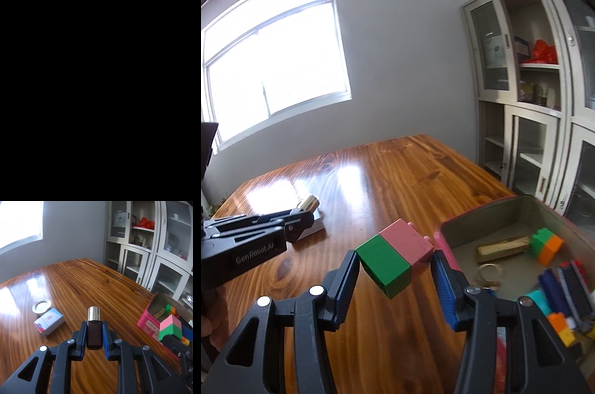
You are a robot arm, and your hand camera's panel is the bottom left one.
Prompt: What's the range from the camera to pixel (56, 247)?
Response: 38.7 inches

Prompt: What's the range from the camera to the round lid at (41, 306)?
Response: 9.8 inches

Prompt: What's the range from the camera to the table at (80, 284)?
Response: 15.5 inches

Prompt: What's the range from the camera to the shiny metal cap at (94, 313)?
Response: 4.9 inches

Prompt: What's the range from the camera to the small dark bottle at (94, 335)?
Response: 4.0 inches

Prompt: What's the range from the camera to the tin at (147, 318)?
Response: 8.0 inches

